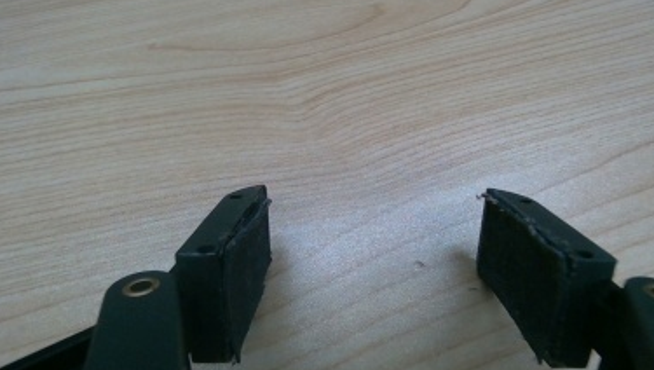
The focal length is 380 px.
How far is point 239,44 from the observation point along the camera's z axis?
156 millimetres

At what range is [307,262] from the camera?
0.11m

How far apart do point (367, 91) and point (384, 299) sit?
7.7 centimetres

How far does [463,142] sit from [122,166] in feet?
0.37

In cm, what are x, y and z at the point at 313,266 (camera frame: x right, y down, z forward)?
(-0.4, 2.3, 10.6)

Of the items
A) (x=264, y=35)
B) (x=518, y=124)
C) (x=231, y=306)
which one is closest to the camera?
(x=231, y=306)

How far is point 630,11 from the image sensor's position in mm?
163

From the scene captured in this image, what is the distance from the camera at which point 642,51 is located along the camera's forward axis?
0.15 meters

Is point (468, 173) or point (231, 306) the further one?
point (468, 173)

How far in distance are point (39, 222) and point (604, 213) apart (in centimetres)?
17.2

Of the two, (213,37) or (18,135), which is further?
(213,37)

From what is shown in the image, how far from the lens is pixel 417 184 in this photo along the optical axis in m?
0.12

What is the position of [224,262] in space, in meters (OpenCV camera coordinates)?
(-0.018, 0.014, 0.066)

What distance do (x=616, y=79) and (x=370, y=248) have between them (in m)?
0.12

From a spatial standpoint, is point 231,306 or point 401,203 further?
point 401,203

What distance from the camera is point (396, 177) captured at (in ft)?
0.40

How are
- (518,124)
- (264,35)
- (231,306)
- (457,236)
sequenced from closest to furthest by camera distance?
(231,306), (457,236), (518,124), (264,35)

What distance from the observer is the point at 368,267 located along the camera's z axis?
0.11 m

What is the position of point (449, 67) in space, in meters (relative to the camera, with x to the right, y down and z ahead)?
(0.048, -0.046, 0.147)

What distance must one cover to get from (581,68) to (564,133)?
3.6cm

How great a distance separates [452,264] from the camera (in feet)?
0.35

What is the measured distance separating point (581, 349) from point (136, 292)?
0.260 ft

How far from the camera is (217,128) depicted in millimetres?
133
